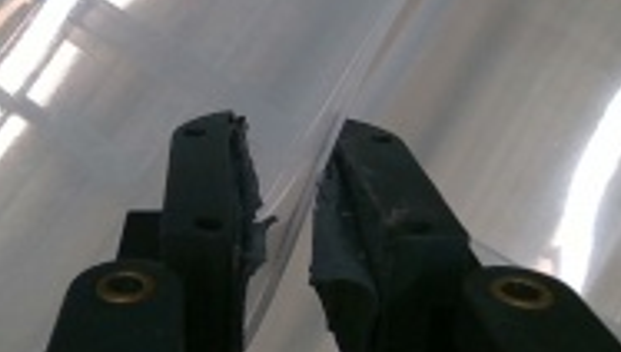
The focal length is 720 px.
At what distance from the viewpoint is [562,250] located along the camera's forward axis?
0.939 ft

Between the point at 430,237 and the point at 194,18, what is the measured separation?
23.2 centimetres

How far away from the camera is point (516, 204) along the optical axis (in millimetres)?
288

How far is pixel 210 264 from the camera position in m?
0.080

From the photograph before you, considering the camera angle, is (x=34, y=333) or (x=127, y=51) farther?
(x=127, y=51)

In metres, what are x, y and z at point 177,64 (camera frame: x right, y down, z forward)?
(-0.054, -0.045, 0.287)

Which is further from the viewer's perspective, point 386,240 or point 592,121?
point 592,121

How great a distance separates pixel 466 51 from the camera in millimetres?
303

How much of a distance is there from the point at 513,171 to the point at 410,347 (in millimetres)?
222

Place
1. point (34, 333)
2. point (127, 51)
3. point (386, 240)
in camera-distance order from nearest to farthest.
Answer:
1. point (386, 240)
2. point (34, 333)
3. point (127, 51)

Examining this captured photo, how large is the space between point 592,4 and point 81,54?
0.212m

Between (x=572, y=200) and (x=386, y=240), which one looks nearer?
(x=386, y=240)

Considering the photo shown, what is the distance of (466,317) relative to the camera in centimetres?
7.4

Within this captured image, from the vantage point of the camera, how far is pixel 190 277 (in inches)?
3.15

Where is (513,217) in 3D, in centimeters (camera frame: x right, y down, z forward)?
(7.6, 1.5, 28.7)

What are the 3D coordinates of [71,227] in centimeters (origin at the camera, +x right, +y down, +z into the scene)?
(-9.2, 2.0, 26.9)

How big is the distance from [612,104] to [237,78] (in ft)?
0.492

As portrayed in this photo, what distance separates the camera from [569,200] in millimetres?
291

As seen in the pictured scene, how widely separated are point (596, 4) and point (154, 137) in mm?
191

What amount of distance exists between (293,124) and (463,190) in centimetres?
7.0

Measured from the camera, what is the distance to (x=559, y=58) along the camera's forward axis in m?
0.305

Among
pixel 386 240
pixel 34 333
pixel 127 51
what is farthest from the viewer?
pixel 127 51

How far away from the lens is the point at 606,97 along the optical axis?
11.91 inches
